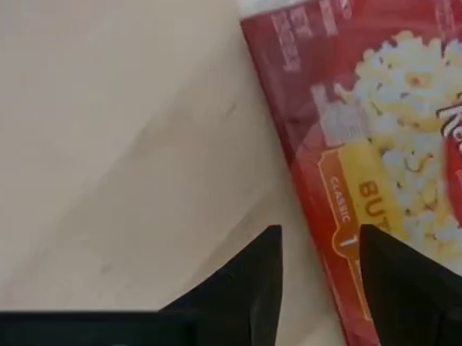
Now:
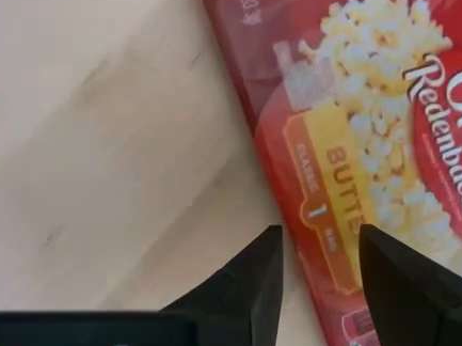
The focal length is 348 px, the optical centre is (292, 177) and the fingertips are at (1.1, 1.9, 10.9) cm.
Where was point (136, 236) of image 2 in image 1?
[179, 265]
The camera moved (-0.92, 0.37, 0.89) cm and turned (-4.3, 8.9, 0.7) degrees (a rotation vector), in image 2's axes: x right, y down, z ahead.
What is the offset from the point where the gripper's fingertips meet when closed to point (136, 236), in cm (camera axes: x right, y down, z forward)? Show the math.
Same point in image 1: (179, 265)
Lens distortion: small, but the shift is too small to rely on once the turn is undone
Depth ~ 10.7 cm
Right of the camera = (x - centre x) * depth / focal length = (136 - 292) * 10.7 / 348 = -4.8 cm
Down from the camera = (y - centre y) * depth / focal length = (236 - 177) * 10.7 / 348 = 1.8 cm
From the fingertips = (right, down, depth) - fingertips = (-4.8, 1.8, 10.7) - (1.1, 1.9, 10.9) = (-5.9, -0.1, -0.2) cm
Would closing now pinch that exact spot? no
